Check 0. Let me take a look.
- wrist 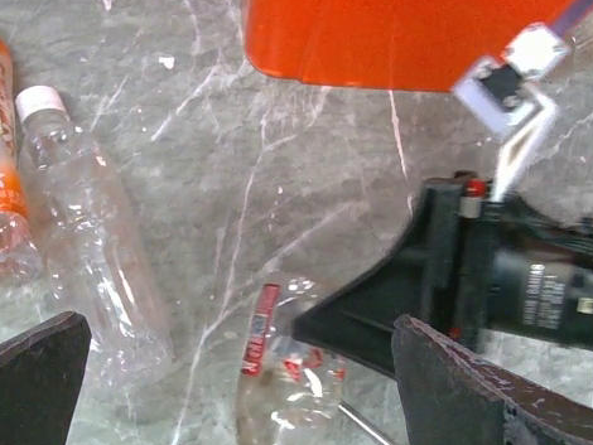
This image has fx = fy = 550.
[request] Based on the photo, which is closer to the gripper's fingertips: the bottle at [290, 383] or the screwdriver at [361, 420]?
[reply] the bottle
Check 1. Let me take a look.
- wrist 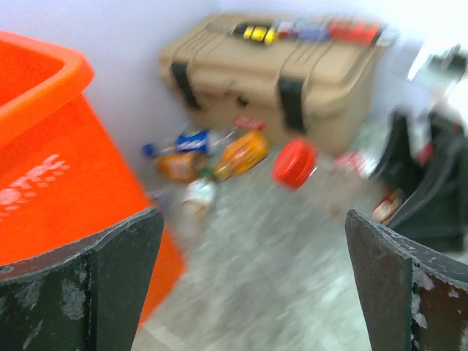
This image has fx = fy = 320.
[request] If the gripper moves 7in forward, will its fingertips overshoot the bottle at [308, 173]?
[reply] yes
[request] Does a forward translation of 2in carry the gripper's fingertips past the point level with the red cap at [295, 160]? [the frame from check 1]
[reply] no
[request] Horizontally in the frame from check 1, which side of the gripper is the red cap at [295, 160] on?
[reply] right
